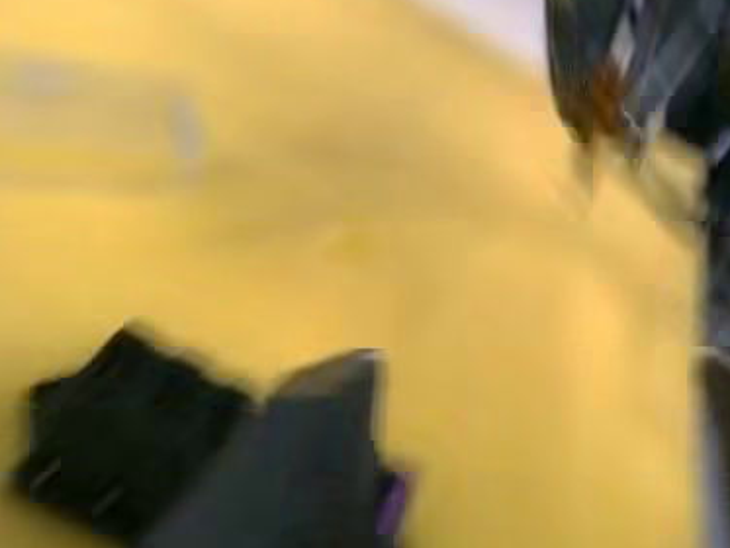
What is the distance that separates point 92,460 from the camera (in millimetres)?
176

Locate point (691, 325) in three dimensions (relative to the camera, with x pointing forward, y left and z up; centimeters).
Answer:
(38.4, -17.0, -2.7)

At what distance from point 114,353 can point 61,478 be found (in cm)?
3.0

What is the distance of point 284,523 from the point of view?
0.061 metres

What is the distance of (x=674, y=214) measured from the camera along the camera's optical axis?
46.5 centimetres

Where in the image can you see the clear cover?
(38, 110)

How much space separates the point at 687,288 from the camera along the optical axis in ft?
1.345

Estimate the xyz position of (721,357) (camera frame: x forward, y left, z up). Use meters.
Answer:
(0.092, -0.045, -0.010)

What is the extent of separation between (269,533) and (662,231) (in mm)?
427

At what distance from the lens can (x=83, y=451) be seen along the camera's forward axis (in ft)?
0.579

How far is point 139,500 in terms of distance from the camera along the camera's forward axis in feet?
0.576

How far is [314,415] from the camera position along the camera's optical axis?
7.2cm

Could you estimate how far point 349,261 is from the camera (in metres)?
0.298
